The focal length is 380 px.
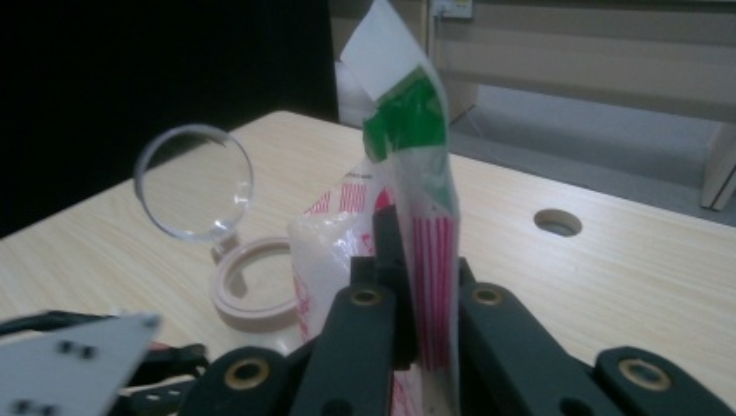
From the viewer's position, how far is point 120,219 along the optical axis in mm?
476

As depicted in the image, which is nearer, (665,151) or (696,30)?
(696,30)

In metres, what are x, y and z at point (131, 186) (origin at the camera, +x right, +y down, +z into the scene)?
(-0.339, -0.031, 0.540)

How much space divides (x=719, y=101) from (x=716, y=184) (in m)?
0.301

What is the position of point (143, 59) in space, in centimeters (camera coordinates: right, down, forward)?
(-52.6, -34.9, 88.0)

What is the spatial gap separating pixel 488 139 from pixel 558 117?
487 mm

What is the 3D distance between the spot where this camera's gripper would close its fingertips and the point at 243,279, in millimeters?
191

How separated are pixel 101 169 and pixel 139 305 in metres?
0.671

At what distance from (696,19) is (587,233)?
50.45 inches

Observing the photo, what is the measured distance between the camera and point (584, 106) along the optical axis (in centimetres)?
213.9

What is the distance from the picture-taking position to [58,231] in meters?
0.465

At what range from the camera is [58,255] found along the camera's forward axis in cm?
42.7

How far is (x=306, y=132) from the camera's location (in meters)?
0.644

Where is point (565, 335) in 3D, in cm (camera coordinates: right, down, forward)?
(16.0, 10.3, 30.4)

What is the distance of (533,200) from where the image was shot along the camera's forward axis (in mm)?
450

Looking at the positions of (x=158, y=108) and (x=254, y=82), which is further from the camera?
(x=254, y=82)

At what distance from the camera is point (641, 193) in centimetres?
147.1

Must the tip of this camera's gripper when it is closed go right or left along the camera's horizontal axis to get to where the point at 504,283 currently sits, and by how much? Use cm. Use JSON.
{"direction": "right", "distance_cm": 11.9}

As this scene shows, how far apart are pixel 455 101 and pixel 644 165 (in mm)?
918

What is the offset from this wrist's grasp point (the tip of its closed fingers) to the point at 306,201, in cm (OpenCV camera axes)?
(-8.6, -1.4, 36.7)

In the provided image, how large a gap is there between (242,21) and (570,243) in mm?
1052

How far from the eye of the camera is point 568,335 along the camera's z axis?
304 mm

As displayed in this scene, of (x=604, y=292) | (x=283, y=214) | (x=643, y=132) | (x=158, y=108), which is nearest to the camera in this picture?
(x=604, y=292)

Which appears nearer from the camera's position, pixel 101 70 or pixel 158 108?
pixel 101 70

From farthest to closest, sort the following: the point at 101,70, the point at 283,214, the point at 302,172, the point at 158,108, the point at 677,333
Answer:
the point at 158,108
the point at 101,70
the point at 302,172
the point at 283,214
the point at 677,333

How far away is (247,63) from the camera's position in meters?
1.124

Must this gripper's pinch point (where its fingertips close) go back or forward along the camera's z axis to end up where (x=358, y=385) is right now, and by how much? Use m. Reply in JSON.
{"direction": "back", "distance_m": 0.062}
